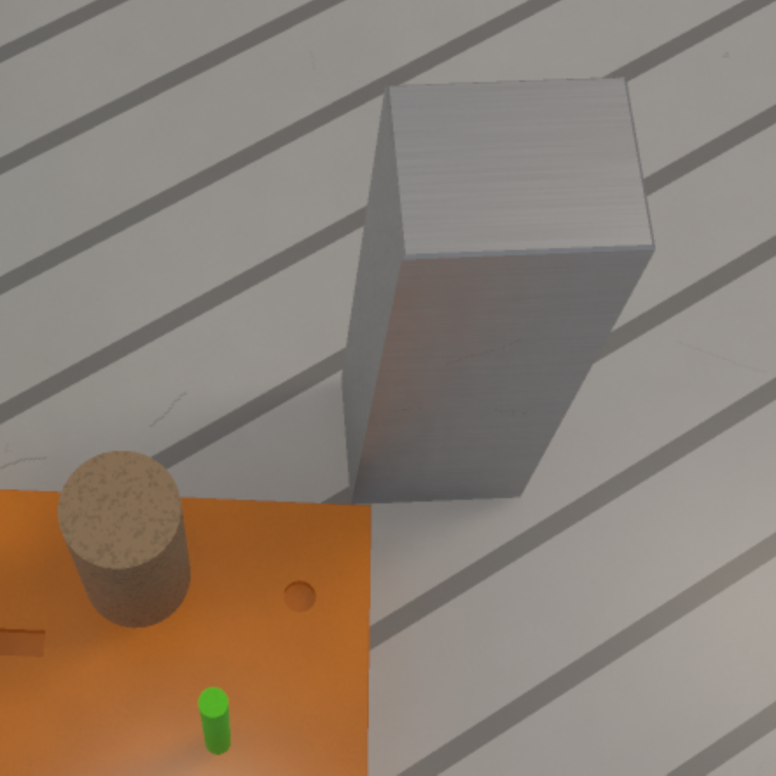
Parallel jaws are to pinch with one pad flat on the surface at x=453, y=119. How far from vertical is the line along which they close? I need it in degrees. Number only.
0
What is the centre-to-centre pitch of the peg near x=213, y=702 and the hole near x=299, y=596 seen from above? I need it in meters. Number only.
0.046
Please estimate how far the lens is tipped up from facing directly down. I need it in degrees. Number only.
23
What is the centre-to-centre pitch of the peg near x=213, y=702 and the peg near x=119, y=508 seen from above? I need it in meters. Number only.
0.052
